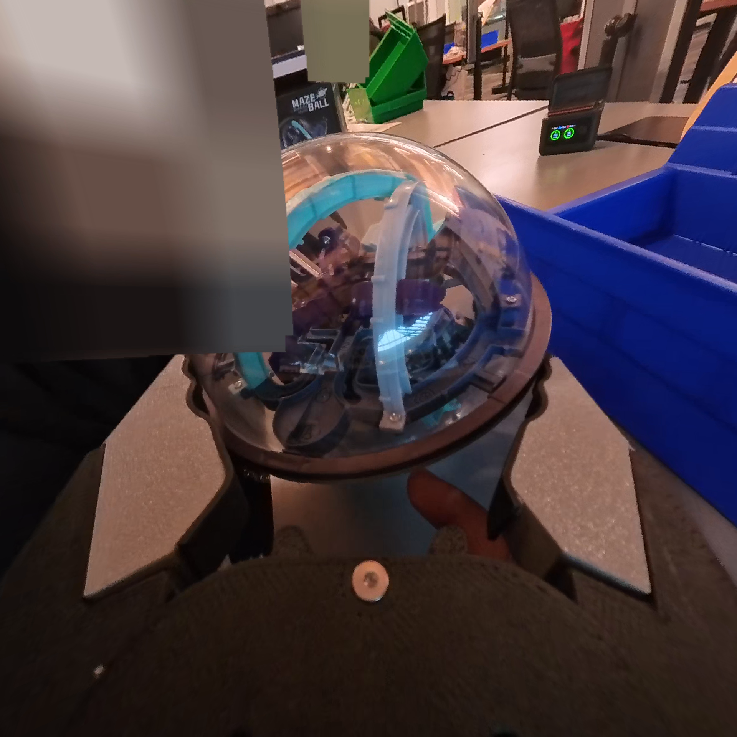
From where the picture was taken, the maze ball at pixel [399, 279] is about 9.7 centimetres away.
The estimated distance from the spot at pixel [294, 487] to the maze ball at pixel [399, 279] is 15.3 centimetres.
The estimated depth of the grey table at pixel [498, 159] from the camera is 53.5 centimetres.
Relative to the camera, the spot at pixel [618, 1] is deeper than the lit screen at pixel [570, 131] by 16.3 centimetres.
